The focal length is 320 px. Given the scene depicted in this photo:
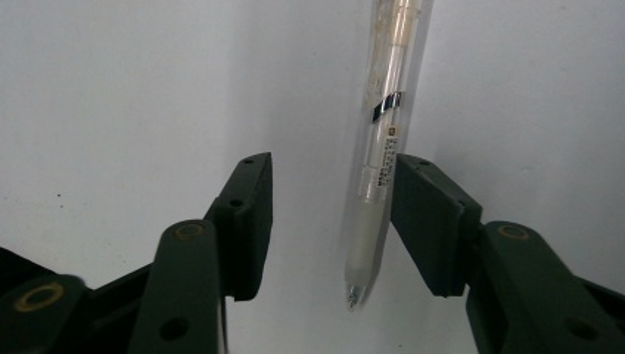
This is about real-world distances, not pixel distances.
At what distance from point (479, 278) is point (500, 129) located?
0.07 m

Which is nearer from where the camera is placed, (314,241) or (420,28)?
(420,28)

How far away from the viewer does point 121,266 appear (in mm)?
208

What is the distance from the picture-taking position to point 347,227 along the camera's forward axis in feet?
0.48

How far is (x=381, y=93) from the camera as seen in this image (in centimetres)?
12.5

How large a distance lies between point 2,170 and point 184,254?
0.839ft

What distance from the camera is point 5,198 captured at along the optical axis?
0.769 ft

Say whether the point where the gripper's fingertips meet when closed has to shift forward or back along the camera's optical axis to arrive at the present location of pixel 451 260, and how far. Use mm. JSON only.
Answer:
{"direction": "back", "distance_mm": 34}

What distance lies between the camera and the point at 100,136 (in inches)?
7.40

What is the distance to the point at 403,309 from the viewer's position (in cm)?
14.6

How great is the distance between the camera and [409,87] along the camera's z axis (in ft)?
0.41

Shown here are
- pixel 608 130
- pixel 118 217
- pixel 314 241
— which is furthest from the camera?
pixel 118 217

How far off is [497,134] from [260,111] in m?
0.10

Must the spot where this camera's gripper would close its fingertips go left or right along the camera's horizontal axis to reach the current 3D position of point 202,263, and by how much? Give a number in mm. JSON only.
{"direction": "left", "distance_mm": 31}

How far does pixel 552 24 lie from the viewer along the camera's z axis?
105mm

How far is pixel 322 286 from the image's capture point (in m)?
0.16

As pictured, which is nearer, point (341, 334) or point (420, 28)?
point (420, 28)

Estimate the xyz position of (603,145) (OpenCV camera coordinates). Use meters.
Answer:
(0.098, -0.011, 0.107)

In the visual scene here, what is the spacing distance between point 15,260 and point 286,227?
0.24m

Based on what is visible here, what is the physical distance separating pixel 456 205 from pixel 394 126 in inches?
2.27

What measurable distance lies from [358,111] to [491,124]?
0.05 meters

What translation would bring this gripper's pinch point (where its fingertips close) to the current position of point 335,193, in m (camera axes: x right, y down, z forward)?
(0.000, 0.006, 0.034)

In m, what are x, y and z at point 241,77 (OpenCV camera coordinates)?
(-0.033, -0.046, 0.149)

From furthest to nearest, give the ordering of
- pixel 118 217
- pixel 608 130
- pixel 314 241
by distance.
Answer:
1. pixel 118 217
2. pixel 314 241
3. pixel 608 130

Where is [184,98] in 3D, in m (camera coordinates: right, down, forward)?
(-0.065, -0.040, 0.162)

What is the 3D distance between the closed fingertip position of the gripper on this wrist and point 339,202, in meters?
0.04
